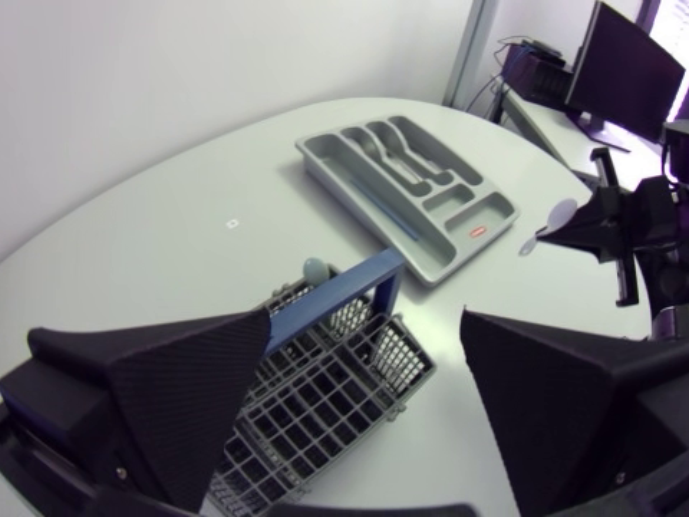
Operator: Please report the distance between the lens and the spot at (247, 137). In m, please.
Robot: 0.67m, roughly.
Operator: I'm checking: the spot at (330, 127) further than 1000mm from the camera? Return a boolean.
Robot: false
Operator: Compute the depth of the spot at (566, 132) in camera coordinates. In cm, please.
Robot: Looks like 95cm.
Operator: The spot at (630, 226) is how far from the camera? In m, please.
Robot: Close to 0.21m.
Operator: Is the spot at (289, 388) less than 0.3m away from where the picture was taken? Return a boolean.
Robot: true
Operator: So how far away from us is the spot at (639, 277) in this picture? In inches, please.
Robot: 20in, roughly.
